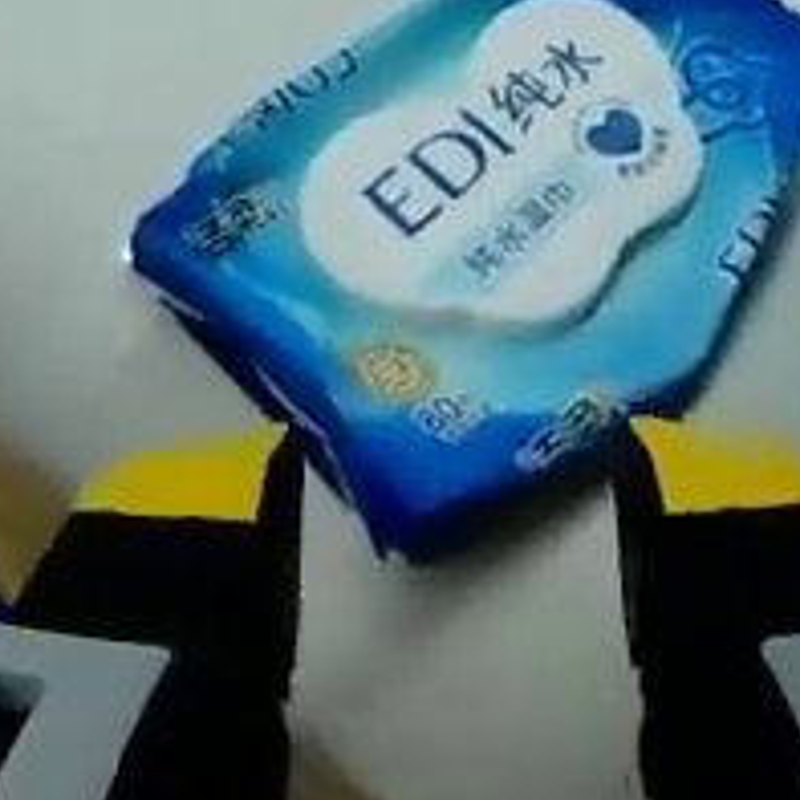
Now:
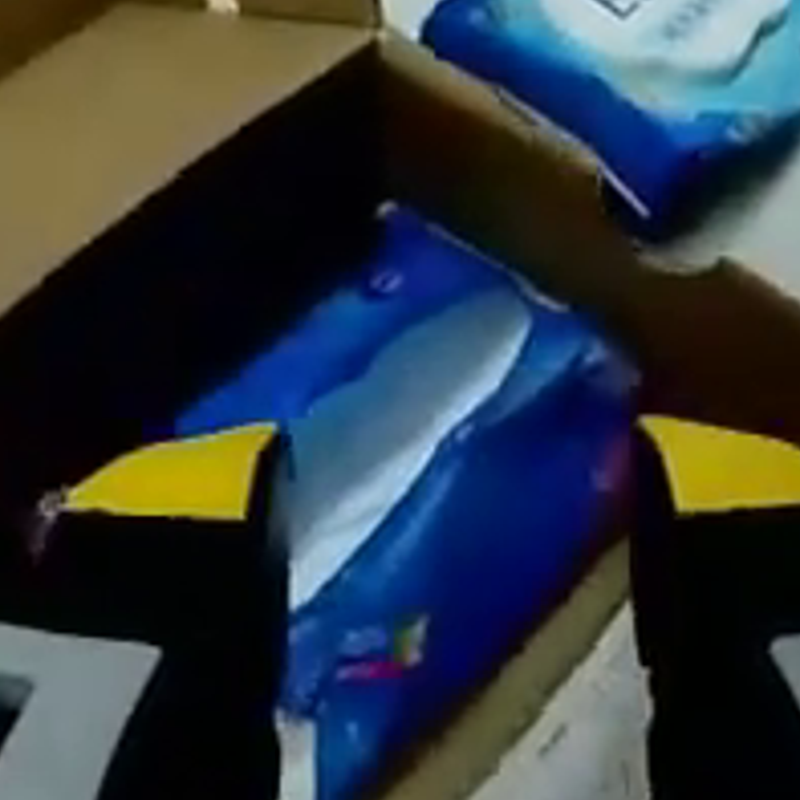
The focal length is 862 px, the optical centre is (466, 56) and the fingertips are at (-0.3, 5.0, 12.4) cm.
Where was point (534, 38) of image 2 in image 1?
[273, 274]
